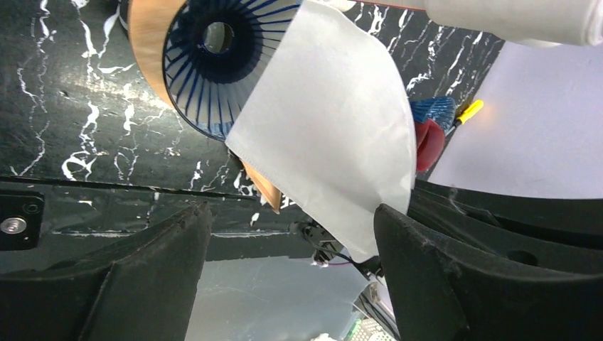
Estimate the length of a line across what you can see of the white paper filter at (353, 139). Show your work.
Physical size: about 8.7 cm
Edges: (264, 73), (412, 184)
Size in pixels = sqrt((412 - 264)^2 + (184 - 73)^2) = 185 px
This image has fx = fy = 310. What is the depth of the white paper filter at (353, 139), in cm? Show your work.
Distance from the camera = focal length * physical size / size in pixels = 310 * 8.7 / 185 = 14.6 cm
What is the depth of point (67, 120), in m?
0.307
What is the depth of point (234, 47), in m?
0.233
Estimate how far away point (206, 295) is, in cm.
53.7
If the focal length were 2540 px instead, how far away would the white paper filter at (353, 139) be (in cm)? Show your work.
Distance from the camera = focal length * physical size / size in pixels = 2540 * 8.7 / 185 = 119.4 cm
